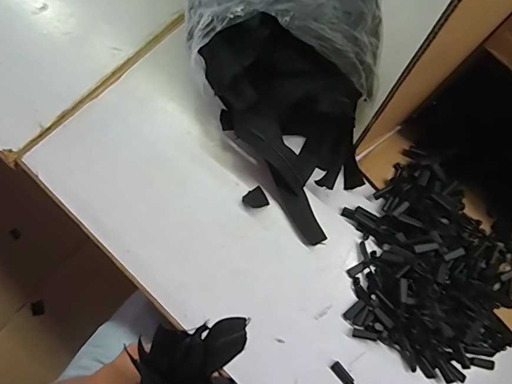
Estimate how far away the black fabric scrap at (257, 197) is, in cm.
43.9
